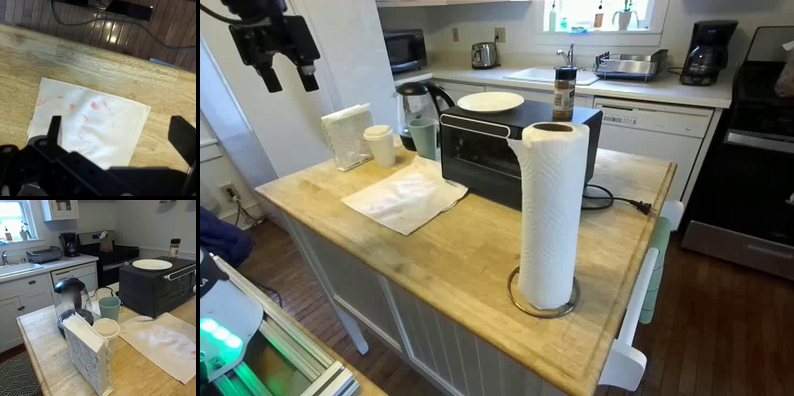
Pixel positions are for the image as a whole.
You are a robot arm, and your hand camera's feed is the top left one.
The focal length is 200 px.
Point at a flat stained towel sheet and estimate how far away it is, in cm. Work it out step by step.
Position in the image: (93, 122)
Opposite edges: (33, 111), (138, 140)
Size in the image = sqrt((138 - 33)^2 + (140 - 111)^2) = 109 px
Physical size ≈ 27.6 cm
Depth = focal length * physical size / size in the image = 200 * 27.6 / 109 = 50.6 cm
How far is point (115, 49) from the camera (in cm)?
135.3
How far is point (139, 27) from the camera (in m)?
1.297
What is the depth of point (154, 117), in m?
0.499
